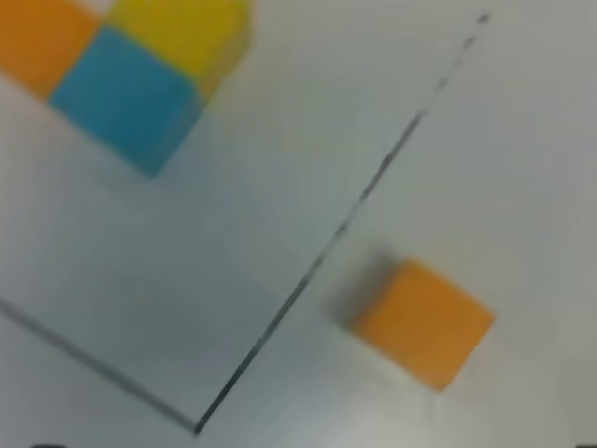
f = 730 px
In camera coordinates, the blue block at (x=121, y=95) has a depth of 31.4 centimeters.
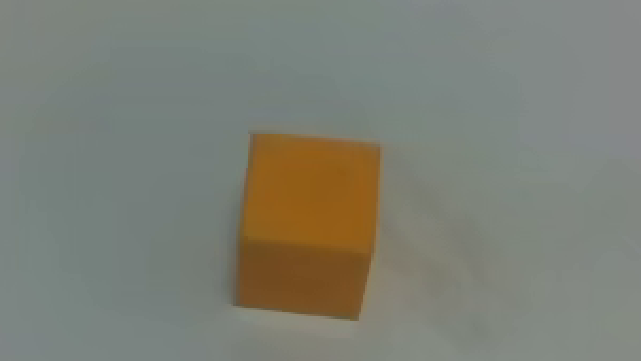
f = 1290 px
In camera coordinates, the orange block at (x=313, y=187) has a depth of 38.2 centimeters.
